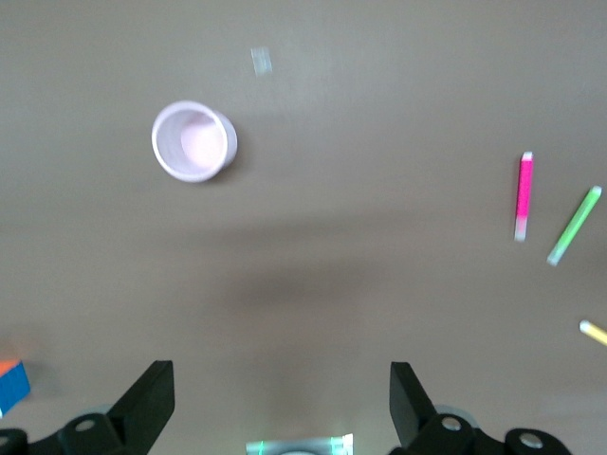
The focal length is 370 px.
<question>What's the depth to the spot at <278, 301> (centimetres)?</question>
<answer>59.7 centimetres.</answer>
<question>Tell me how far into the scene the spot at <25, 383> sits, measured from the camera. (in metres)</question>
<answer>0.617 metres.</answer>
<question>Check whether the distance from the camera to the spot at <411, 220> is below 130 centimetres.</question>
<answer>Yes.</answer>
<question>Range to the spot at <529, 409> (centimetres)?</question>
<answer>66.4 centimetres.</answer>
